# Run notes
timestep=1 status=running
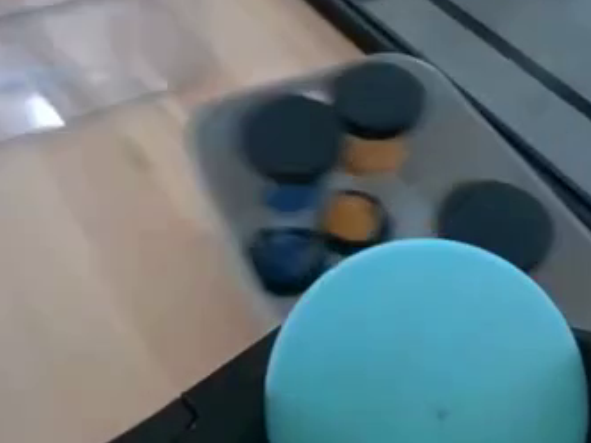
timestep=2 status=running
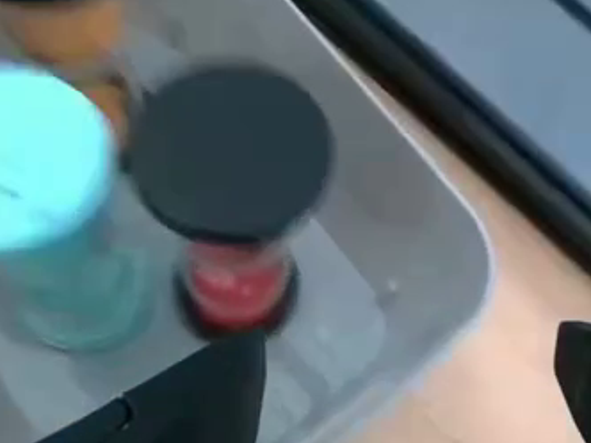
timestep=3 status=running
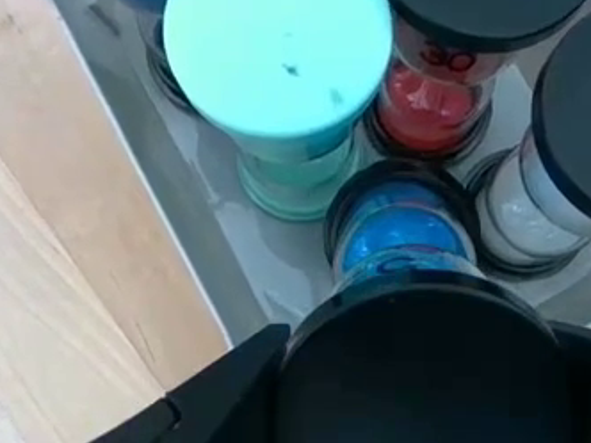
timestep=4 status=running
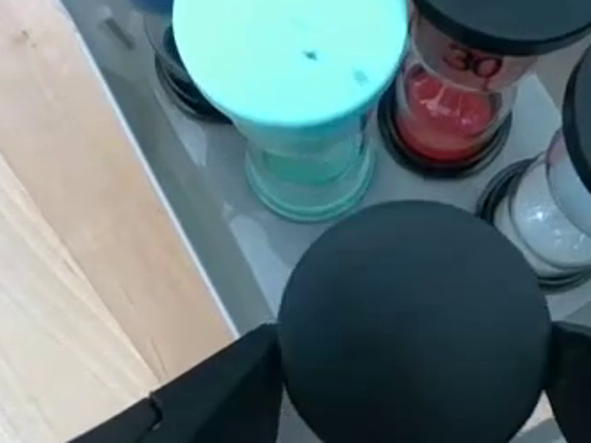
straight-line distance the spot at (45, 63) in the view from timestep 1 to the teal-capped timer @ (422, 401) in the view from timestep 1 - 43.0 centimeters
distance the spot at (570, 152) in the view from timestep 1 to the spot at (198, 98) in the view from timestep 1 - 149.0 centimeters
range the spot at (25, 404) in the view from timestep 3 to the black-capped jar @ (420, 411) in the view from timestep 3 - 16.8 centimeters
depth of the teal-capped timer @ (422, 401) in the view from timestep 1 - 7.5 centimeters
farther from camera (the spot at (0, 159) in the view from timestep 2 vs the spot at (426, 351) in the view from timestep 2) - the spot at (426, 351) in the view from timestep 2
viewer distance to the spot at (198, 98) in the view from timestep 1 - 41.7 centimeters
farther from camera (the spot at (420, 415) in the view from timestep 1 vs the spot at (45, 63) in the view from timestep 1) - the spot at (45, 63) in the view from timestep 1
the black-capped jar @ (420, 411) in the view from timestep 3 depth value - 8.5 centimeters
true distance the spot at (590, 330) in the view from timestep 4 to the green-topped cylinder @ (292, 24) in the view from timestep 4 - 7.7 centimeters
